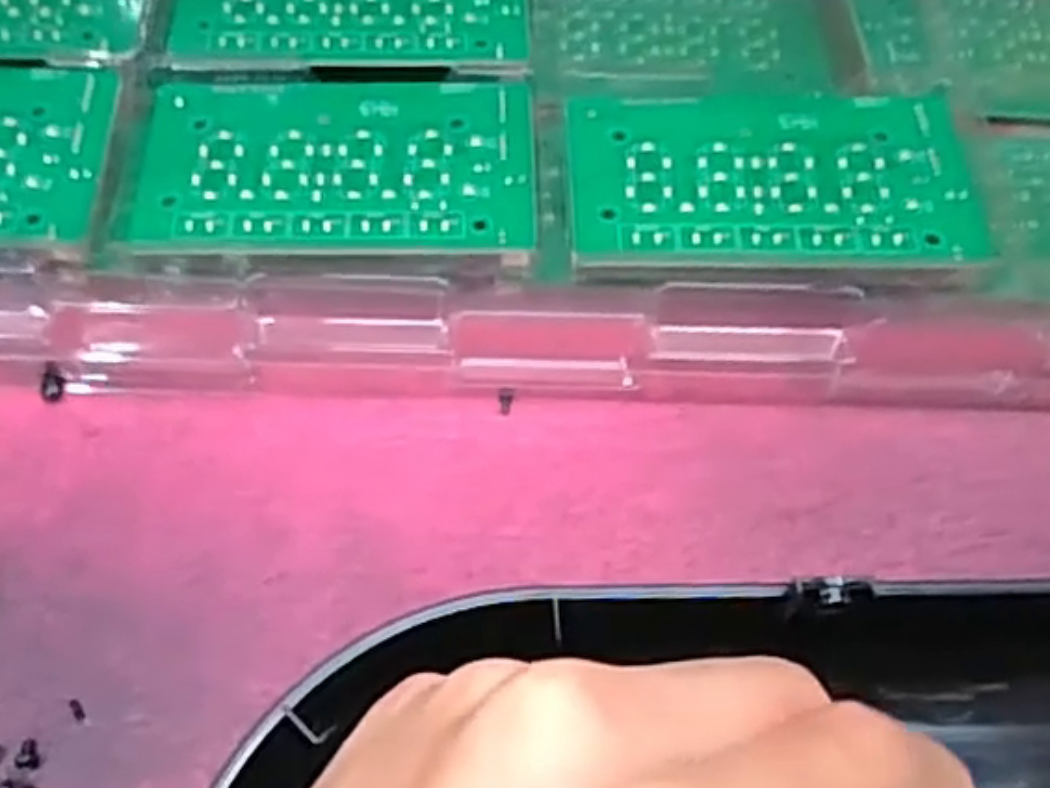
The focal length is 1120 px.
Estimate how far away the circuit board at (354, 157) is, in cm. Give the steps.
Edges: (136, 168), (535, 168)
Physical span ~ 10.9 cm
Span in pixels = 535 - 136 = 399 px
Depth = focal length * physical span / span in pixels = 1120 * 10.9 / 399 = 30.6 cm
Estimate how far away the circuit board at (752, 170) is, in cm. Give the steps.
Edges: (567, 183), (977, 181)
Physical span ~ 11.1 cm
Span in pixels = sqrt((977 - 567)**2 + (183 - 181)**2) = 410 px
Depth = focal length * physical span / span in pixels = 1120 * 11.1 / 410 = 30.3 cm
